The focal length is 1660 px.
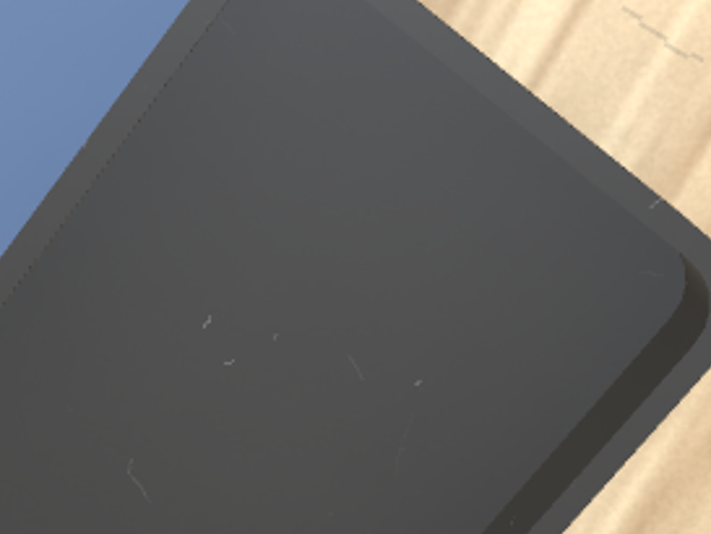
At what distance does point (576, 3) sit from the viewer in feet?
0.68

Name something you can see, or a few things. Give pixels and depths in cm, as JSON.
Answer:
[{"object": "tray", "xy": [256, 418], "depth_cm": 21.3}]

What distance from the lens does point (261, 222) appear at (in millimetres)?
207

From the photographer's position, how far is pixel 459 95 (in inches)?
8.05

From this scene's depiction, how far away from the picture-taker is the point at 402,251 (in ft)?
0.68

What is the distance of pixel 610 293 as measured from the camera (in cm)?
21.0

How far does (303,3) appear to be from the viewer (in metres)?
0.20
